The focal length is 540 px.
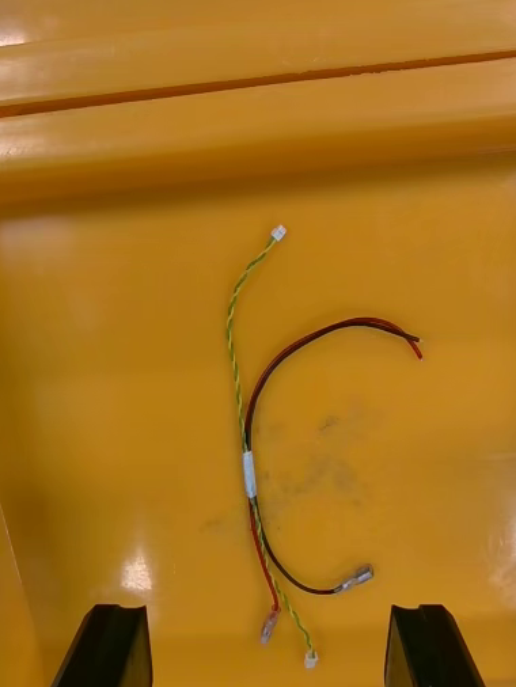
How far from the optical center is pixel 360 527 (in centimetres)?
25.5

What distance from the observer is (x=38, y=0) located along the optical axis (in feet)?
0.68

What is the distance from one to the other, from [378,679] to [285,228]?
239mm

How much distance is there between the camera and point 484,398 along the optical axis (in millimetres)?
238

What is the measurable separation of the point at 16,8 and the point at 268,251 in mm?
132

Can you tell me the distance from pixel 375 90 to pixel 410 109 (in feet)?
0.04

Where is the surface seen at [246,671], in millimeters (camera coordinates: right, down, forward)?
(-6, 175, 278)

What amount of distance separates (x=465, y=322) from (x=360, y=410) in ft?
0.20

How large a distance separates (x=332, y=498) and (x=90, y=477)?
0.12 m

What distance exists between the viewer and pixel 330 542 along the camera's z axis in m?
0.26

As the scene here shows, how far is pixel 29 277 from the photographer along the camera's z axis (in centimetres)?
23.3

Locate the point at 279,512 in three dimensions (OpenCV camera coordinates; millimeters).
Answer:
(10, 81, 255)

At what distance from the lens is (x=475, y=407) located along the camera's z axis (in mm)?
239

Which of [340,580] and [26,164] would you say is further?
[340,580]

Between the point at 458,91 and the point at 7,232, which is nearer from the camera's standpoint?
the point at 458,91

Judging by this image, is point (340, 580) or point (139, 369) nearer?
point (139, 369)

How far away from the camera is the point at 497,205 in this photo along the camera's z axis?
8.58 inches

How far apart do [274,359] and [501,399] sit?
10.4 centimetres

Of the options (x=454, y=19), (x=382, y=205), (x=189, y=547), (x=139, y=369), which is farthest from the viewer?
(x=189, y=547)

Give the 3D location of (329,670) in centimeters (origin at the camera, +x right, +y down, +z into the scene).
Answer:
(3.8, 17.4, 27.6)

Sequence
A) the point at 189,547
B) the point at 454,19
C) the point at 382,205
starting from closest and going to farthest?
the point at 454,19
the point at 382,205
the point at 189,547

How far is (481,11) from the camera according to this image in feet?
0.47

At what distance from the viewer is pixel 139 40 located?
0.489 feet
